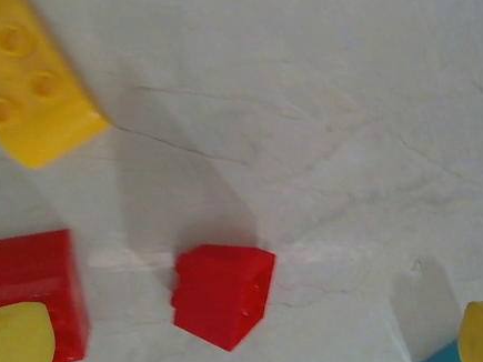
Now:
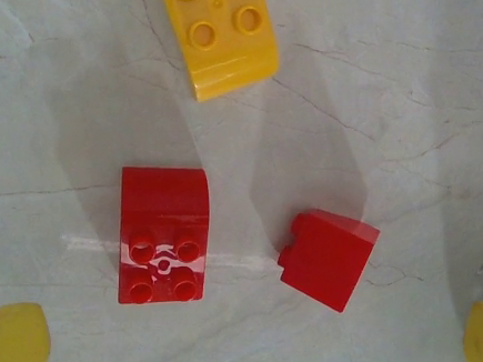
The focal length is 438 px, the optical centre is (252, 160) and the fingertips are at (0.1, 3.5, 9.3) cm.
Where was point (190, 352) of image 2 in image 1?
out of view
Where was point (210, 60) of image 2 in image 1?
[19, 132]
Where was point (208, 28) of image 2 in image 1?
[6, 102]
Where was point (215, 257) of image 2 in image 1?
[109, 308]
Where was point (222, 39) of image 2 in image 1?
[25, 109]
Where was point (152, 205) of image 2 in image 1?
[10, 280]
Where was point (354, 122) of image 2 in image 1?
[220, 151]
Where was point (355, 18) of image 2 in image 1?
[190, 47]
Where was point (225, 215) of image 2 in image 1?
[106, 268]
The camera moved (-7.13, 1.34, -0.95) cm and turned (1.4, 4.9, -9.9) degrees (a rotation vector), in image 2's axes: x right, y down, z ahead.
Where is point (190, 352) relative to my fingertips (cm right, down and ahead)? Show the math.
In image 1: out of view, so can't triangulate
Depth ≈ 19.7 cm
Right of the camera = (x − centre x) × depth ÷ focal length = (190 − 252) × 19.7 ÷ 438 = -2.8 cm
Down from the camera = (y − centre y) × depth ÷ focal length = (352 − 160) × 19.7 ÷ 438 = 8.6 cm
Offset = (right, down, depth) − fingertips = (-2.8, 8.6, 19.7) − (0.1, 3.5, 9.3) = (-2.9, 5.1, 10.4) cm
Between the fingers? no
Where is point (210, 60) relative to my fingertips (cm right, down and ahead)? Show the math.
In image 1: (19, 132)
Lens distortion: small
Without the rotation = (19, 132) rotated by (-1.4, -4.9, 9.9) degrees = (-23, 97)
Shift in x = -23 − 210 = -233 px
Pixels from centre = -23 − 252 = -275 px
Depth = (focal length × move right − pixels from centre × move ahead) ÷ shift = (438 × (-7.13) − (-275) × (-0.95)) ÷ (-233) = (-3122.94 − 261.25) ÷ (-233) = -3384.19 ÷ (-233) = 14.5 cm
Right of the camera = (x − centre x) × depth ÷ focal length = (210 − 252) × 14.5 ÷ 438 = -1.4 cm
Down from the camera = (y − centre y) × depth ÷ focal length = (60 − 160) × 14.5 ÷ 438 = -3.3 cm
Offset = (right, down, depth) − fingertips = (-1.4, -3.3, 14.5) − (0.1, 3.5, 9.3) = (-1.5, -6.8, 5.2) cm
Between the fingers? no
